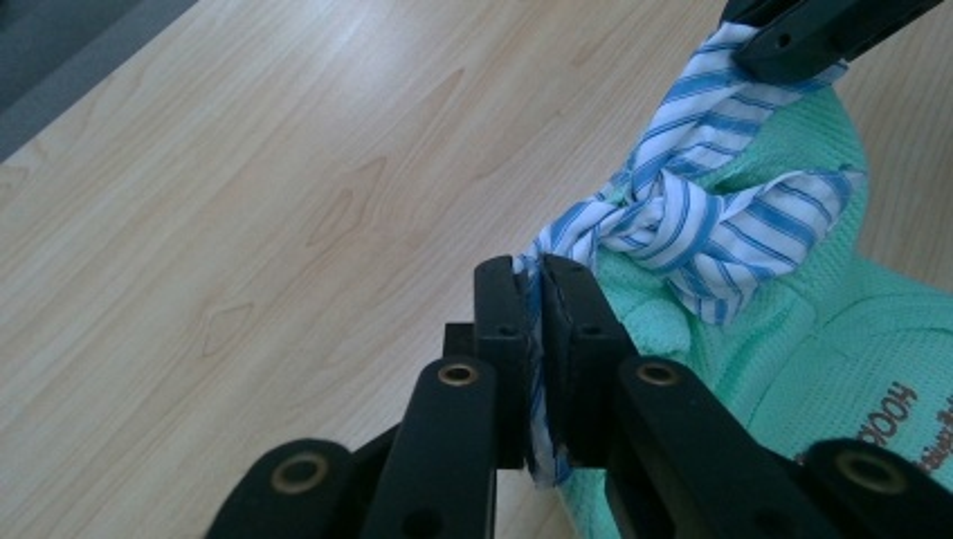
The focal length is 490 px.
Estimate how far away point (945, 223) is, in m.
0.217
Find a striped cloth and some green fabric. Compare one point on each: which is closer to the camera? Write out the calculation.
Striped cloth: at (720, 241), depth ≈ 10.3 cm
Green fabric: at (834, 346), depth ≈ 19.3 cm
Depths: 10.3 < 19.3
Answer: striped cloth
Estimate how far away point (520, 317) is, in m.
0.081
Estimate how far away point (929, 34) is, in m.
0.258
